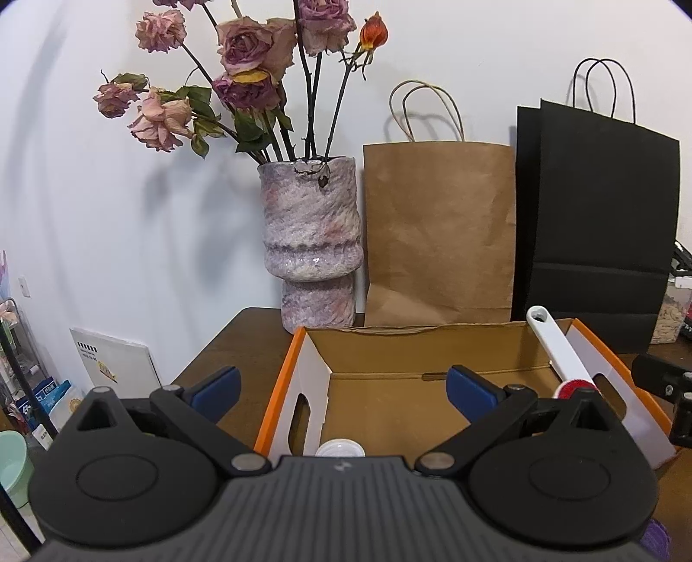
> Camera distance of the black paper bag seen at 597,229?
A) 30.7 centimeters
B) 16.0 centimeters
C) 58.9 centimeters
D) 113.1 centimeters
A
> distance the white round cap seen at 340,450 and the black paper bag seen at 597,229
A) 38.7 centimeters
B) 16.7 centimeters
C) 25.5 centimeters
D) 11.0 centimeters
A
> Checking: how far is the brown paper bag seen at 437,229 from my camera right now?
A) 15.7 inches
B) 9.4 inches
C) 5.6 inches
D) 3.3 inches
A
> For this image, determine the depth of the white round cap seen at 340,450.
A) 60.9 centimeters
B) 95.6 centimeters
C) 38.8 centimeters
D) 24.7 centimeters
D
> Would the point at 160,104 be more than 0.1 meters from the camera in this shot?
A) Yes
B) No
A
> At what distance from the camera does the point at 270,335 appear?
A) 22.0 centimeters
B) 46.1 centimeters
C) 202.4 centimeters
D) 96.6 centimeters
B
